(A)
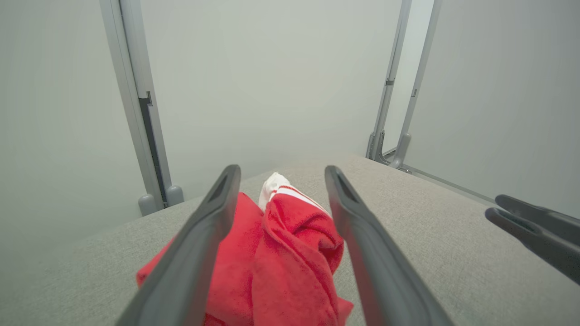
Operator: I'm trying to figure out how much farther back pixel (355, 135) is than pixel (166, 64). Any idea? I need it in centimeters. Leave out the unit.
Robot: 61.5
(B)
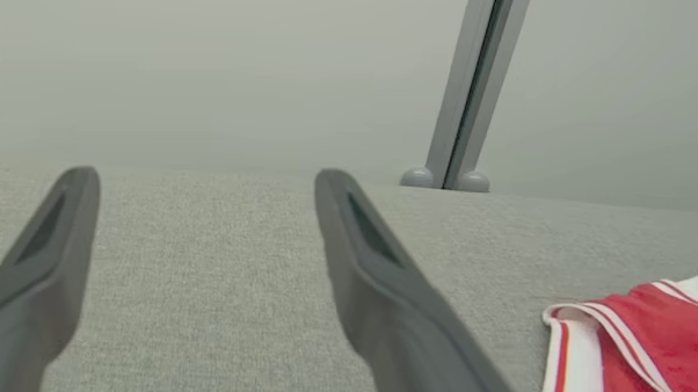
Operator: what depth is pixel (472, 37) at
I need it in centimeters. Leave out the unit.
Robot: 69.2
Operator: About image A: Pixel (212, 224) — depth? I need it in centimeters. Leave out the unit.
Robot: 7.5
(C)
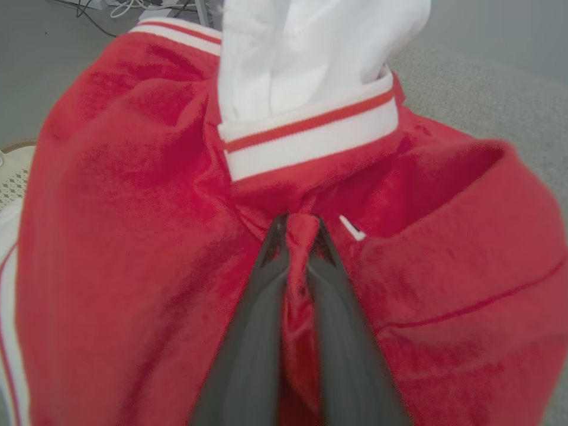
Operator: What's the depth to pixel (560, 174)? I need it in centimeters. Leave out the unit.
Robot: 15.3
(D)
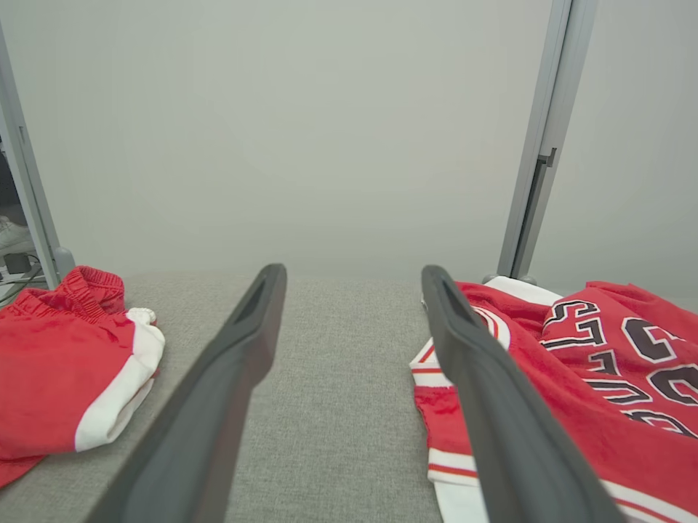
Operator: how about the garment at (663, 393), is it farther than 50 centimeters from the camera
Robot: No.
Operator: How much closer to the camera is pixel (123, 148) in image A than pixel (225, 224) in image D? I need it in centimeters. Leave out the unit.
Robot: 25.2
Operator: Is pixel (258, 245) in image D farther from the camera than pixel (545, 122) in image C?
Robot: Yes.
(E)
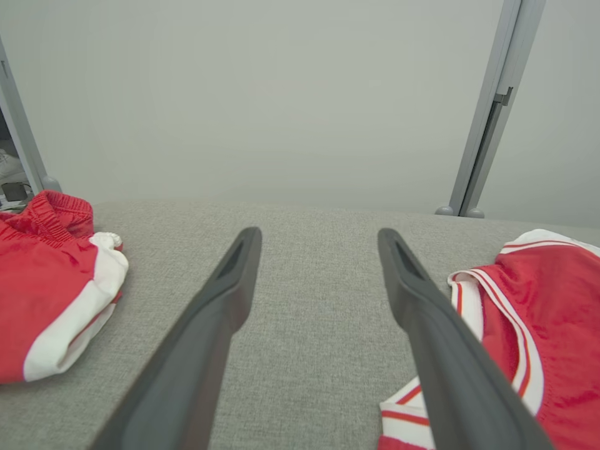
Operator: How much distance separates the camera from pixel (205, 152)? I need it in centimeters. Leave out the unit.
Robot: 70.3
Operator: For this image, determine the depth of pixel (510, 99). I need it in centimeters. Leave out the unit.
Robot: 54.5
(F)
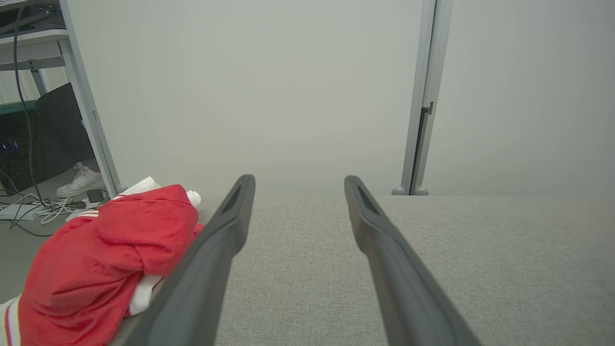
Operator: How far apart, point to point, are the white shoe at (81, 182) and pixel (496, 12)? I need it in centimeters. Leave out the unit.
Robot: 190.1
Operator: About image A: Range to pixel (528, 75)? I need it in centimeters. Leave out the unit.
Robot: 65.5
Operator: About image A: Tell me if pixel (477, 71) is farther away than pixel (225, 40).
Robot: Yes.
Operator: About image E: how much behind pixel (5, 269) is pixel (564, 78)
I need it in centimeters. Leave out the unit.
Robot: 25.2
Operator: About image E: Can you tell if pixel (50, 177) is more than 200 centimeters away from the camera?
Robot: No.
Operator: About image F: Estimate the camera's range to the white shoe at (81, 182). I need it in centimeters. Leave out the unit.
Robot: 125.5
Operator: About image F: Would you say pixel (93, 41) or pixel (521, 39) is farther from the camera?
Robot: pixel (93, 41)
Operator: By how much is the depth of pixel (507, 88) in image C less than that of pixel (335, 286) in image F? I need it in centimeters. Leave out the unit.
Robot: 5.7
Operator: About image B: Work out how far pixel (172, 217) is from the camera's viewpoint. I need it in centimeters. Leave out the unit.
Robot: 35.8
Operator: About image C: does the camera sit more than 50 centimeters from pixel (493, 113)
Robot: No.
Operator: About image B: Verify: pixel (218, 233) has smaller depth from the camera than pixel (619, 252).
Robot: Yes.
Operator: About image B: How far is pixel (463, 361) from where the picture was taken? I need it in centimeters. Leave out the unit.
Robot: 7.5
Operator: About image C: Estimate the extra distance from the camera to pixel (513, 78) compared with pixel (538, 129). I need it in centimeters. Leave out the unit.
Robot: 3.6
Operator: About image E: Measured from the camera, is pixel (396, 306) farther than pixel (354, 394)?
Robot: No.
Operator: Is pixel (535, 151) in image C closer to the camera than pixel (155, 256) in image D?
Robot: Yes.
